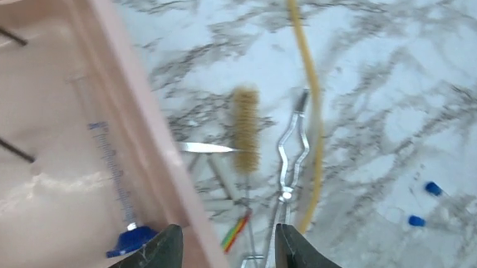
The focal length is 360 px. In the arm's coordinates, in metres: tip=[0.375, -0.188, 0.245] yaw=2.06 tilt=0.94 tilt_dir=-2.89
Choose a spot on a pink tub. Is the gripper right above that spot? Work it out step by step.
Pink tub: at (8, 226)
Where the gripper would land: (196, 220)
Offset right in the picture ~ -0.145 m
Offset up in the picture ~ -0.011 m
Picture right, in the arm's axes = (cos(yaw), sin(yaw)) = (cos(2.06), sin(2.06)) = (-0.470, 0.883)
Picture up, in the arm's axes = (-sin(yaw), cos(yaw)) = (-0.883, -0.470)
Move = offset right * picture right + offset up * picture up = -0.145 * (-0.470, 0.883) + (-0.011) * (-0.883, -0.470) = (0.078, -0.123) m
New position = tip + move = (0.375, -0.188) + (0.078, -0.123) = (0.453, -0.311) m
Distance to move = sqrt(0.078**2 + (-0.123)**2) = 0.146 m
Lined up (within 0.02 m)? 0.146 >= 0.02, so no
